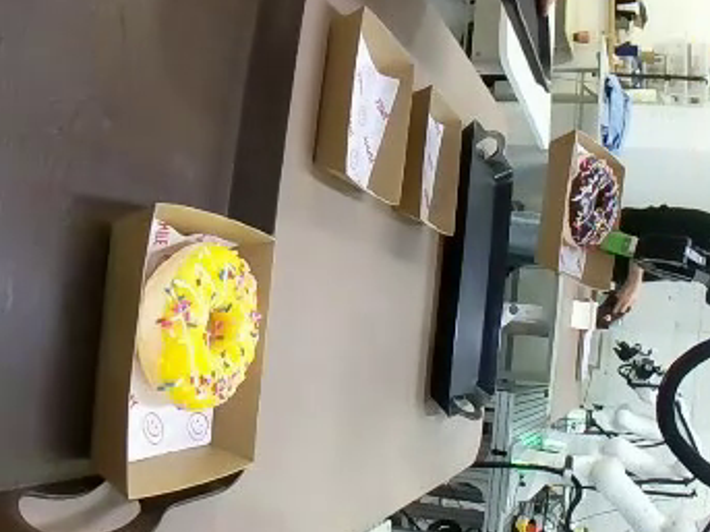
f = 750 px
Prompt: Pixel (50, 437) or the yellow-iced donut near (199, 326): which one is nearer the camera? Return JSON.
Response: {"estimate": "pixel (50, 437)"}

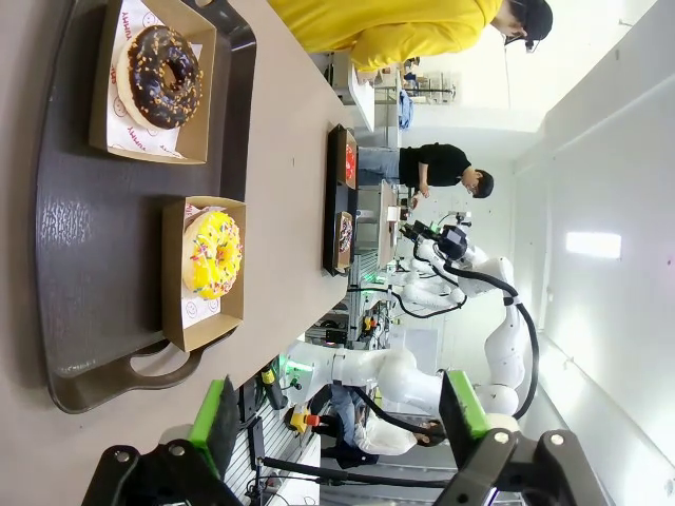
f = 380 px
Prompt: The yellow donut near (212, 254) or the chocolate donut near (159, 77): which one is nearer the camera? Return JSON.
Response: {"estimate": "chocolate donut"}

